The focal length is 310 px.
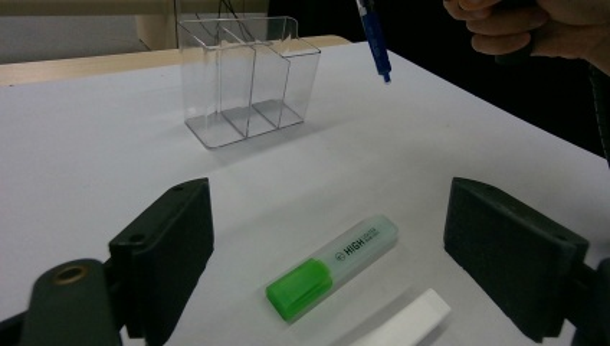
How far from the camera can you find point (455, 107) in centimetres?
49.8

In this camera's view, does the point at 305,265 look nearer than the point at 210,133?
Yes

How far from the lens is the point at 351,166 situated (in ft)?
1.092

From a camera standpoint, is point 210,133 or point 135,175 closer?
point 135,175

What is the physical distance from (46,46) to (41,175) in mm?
2108

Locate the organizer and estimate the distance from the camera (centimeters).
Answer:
(248, 80), 28.1 centimeters

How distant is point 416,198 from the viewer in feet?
1.030

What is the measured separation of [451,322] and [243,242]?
0.159 m

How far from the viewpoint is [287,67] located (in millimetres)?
301

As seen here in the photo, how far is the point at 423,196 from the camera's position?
31.8cm

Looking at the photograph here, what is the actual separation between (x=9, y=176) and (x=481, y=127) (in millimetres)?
542

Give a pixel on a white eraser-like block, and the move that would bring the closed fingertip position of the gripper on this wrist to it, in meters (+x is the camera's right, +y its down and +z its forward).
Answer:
(403, 325), offset (0.050, 0.085, 0.076)

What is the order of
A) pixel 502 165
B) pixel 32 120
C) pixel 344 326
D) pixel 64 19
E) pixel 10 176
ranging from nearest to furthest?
pixel 344 326 < pixel 10 176 < pixel 32 120 < pixel 502 165 < pixel 64 19

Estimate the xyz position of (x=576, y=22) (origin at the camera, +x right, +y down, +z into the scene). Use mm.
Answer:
(184, -102, 211)

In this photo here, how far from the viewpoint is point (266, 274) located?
22.0 cm

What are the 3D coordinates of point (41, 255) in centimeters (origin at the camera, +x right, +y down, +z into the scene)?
(-17.0, 5.3, 19.9)

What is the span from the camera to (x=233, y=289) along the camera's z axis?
0.208m

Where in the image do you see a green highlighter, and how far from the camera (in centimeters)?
[331,265], 22.1 centimeters

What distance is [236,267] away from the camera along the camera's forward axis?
220 millimetres

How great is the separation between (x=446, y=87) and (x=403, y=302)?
1.471 ft
